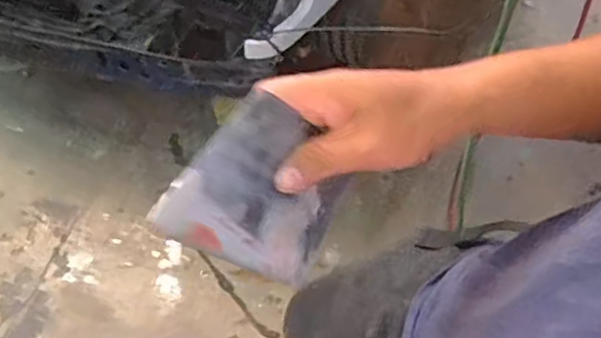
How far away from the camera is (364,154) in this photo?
0.38m

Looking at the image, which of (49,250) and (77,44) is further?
(49,250)

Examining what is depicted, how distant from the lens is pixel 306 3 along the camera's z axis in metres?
1.33

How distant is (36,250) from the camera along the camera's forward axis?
5.293ft

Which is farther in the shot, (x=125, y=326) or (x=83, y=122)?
(x=83, y=122)

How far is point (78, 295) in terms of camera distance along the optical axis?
1.50m

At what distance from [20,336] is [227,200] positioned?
4.527ft

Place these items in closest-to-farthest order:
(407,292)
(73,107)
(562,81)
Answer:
(562,81) < (407,292) < (73,107)

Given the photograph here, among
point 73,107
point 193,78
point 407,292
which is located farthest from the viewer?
point 73,107

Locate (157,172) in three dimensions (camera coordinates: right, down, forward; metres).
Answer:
(-0.385, 0.010, 1.730)

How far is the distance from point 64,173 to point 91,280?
0.35 metres

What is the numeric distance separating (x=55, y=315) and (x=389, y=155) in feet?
4.24

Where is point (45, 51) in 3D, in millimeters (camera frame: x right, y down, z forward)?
(-571, -262, 1435)

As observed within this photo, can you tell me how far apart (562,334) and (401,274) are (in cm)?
37.8

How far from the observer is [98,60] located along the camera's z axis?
1.41 meters

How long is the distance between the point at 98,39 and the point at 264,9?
14.67 inches

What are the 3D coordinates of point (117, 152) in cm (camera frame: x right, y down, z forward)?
(-50.9, -4.6, 178.1)

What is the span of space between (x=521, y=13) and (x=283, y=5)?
1085 mm

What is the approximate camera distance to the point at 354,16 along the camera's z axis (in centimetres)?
138.2

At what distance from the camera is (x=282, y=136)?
380 millimetres

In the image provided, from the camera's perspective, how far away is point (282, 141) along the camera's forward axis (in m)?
0.38

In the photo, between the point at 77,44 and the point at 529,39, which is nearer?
the point at 77,44

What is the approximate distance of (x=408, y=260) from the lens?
706mm
